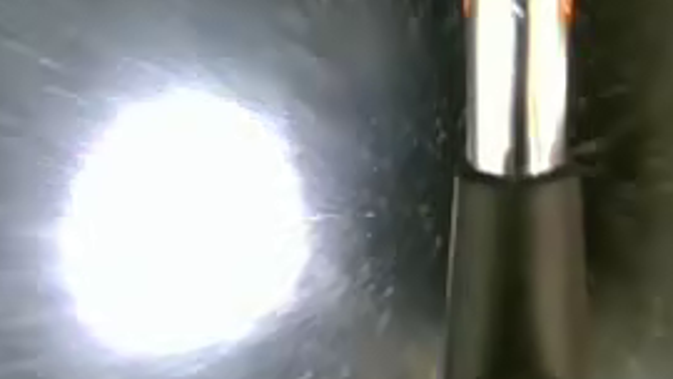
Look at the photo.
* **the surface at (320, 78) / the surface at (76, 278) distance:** 4.6cm.
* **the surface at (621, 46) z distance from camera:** 10.5cm.
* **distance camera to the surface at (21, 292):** 12.8cm.
